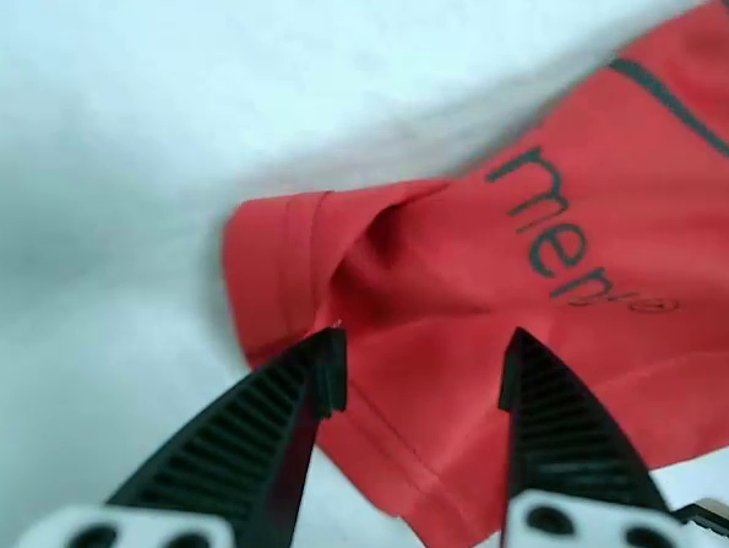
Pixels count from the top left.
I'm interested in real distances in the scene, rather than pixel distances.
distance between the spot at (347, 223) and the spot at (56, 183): 6.3 cm
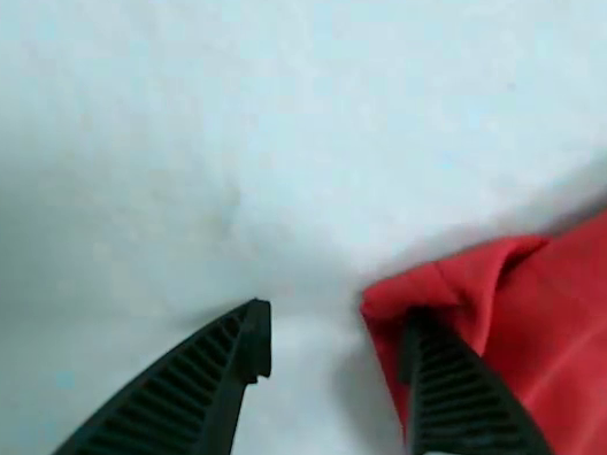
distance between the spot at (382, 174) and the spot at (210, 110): 4.1 cm
